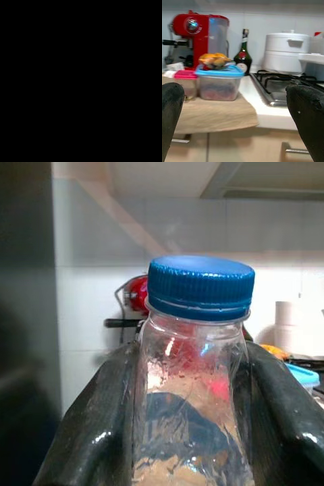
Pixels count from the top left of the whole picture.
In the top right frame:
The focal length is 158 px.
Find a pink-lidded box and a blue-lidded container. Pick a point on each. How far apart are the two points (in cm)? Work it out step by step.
Pink-lidded box: pixel (185, 76), depth ≈ 39.0 cm
Blue-lidded container: pixel (219, 82), depth ≈ 39.4 cm
Difference across the image ≈ 8.6 cm
Depth difference = 39.4 - 39.0 = 0.4 cm
Straight-line distance = sqrt(difference across the image^2 + depth difference^2) = sqrt(8.6^2 + 0.4^2) = 8.6 cm
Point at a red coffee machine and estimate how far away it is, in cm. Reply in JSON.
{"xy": [196, 37], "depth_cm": 68.1}
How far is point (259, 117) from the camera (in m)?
0.368
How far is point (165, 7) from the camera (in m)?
0.874
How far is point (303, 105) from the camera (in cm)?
8.2
